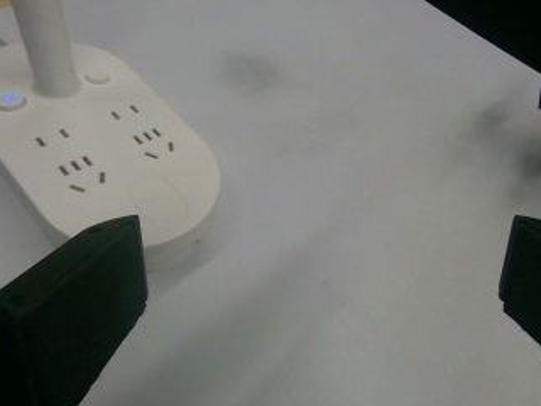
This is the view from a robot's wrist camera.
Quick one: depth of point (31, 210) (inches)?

7.8

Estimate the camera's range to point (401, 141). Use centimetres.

33.9

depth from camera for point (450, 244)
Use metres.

0.280

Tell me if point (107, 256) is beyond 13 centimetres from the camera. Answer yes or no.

No

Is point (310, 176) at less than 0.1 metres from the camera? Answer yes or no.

No

